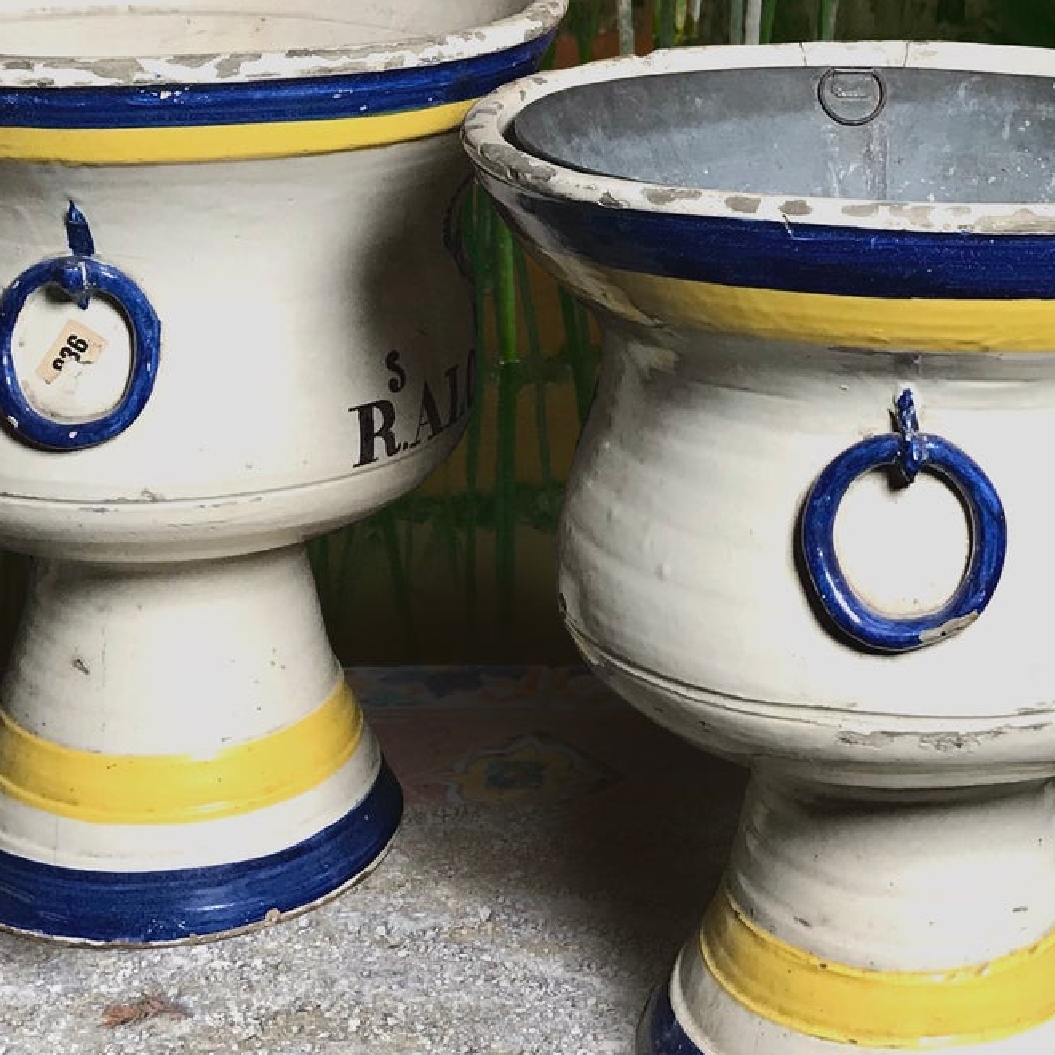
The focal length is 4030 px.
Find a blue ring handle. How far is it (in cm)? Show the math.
Location: (902, 472)
Edge pixels: (875, 652), (913, 394)
Size in the image = √((913 − 875)² + (652 − 394)²) = 261 px
True size ≈ 11.9 cm
Distance = focal length × true size / size in the image = 4030 × 11.9 / 261 = 183.7 cm
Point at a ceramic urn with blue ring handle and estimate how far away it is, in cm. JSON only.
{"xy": [902, 541], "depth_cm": 183.7}
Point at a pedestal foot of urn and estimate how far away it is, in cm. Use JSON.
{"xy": [900, 1003], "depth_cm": 191.6}
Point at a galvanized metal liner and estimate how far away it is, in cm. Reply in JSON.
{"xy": [911, 139], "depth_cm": 211.8}
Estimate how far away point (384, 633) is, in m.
2.520
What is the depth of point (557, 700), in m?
2.351
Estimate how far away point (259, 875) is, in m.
2.112
